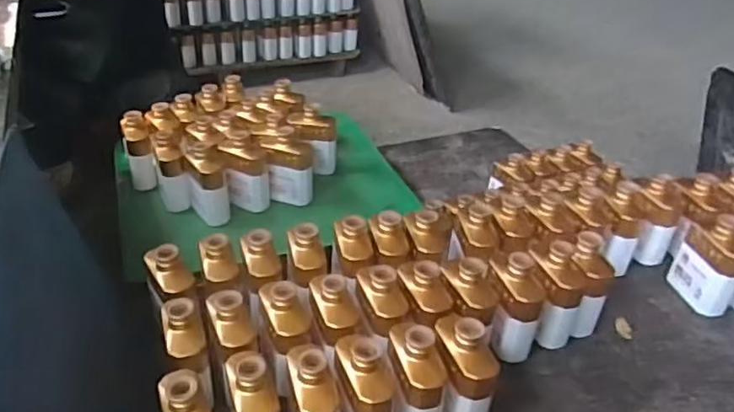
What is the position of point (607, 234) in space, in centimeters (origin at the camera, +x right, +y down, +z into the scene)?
(44.1, 5.3, 116.8)

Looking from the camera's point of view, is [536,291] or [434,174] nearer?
[536,291]

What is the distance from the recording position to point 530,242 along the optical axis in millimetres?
1095

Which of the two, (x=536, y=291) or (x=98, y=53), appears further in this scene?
(x=98, y=53)

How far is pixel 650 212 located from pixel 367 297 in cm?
62.8

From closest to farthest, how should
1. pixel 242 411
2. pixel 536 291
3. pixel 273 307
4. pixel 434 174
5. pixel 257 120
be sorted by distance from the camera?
pixel 242 411
pixel 273 307
pixel 536 291
pixel 257 120
pixel 434 174

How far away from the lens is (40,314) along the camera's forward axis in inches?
28.87

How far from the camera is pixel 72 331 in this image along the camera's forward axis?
2.785 ft

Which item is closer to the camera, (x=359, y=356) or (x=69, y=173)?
(x=359, y=356)

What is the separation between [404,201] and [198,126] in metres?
0.494

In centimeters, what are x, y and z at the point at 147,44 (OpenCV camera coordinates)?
(-62.2, -45.7, 165.2)

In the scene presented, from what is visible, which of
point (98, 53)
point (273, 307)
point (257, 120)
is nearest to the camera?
point (273, 307)

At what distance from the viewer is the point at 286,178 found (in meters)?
1.305

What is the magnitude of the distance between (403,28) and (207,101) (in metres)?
1.209

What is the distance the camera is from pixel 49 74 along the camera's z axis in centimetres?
152.6

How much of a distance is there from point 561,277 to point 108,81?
127.1 cm

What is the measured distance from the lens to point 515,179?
154.6cm

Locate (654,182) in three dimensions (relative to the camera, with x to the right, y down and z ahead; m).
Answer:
(0.555, -0.047, 1.235)

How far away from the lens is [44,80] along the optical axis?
1524 mm

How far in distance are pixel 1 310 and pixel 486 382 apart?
23.21 inches

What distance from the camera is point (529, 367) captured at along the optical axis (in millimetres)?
1014

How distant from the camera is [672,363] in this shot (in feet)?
3.418

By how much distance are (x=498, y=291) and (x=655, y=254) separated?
1.462 feet
